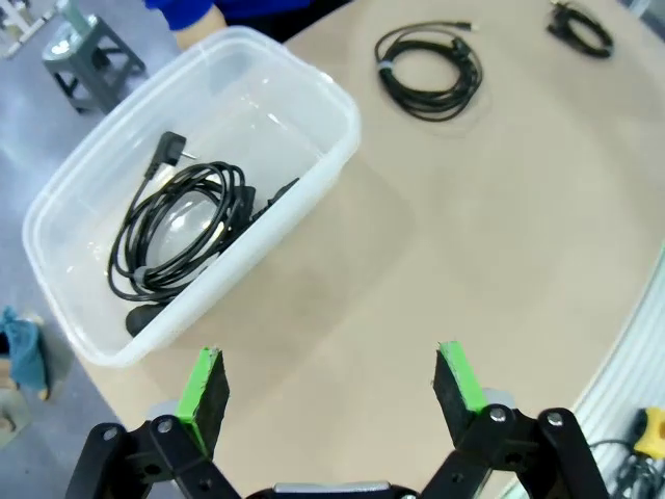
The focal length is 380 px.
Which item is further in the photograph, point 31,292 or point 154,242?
point 31,292

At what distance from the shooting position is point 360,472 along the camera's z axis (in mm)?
351

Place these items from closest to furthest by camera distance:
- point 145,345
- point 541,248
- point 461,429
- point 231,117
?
point 461,429 < point 145,345 < point 541,248 < point 231,117

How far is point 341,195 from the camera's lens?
0.420 metres

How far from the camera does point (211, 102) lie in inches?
16.15

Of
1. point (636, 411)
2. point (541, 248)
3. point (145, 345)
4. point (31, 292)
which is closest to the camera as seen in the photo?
point (145, 345)

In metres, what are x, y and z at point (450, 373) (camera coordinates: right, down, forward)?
(0.040, 0.039, 0.118)

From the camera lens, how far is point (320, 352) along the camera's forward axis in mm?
381

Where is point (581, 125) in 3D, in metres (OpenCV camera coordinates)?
(0.365, -0.193, 0.440)

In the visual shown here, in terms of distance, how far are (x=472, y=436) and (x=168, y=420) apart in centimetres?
8.4

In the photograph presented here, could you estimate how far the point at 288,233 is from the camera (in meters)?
0.411

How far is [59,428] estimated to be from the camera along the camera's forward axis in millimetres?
1196

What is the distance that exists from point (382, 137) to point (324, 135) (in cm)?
8.5

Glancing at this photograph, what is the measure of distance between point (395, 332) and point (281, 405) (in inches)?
5.60

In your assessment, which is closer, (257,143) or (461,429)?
(461,429)

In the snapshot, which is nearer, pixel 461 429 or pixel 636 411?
pixel 461 429

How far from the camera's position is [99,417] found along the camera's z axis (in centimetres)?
120.9

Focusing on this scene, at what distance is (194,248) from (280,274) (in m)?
0.098

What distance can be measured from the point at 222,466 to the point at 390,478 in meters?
0.180

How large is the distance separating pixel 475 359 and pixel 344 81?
1.232 ft

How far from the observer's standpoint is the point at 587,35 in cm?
48.6

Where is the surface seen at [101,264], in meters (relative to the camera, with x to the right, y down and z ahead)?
(-0.276, 0.008, 0.395)

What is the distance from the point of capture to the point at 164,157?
0.385 meters
